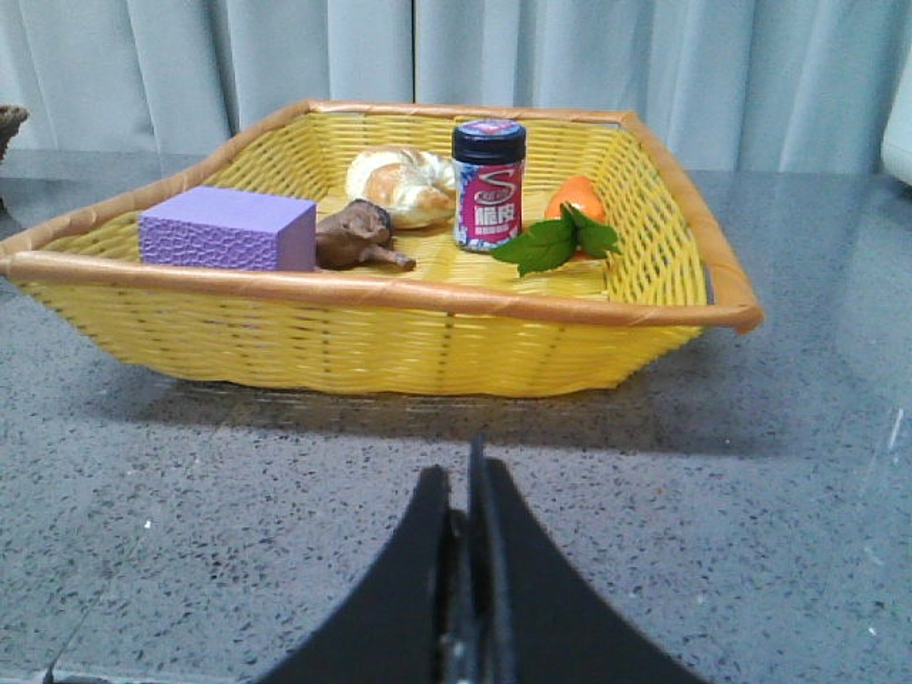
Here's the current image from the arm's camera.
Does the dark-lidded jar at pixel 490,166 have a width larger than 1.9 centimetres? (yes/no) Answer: Yes.
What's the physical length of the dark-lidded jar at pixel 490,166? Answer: 8.4 centimetres.
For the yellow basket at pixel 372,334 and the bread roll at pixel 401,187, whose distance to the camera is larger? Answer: The bread roll.
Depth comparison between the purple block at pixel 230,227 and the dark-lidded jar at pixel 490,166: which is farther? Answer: The dark-lidded jar.
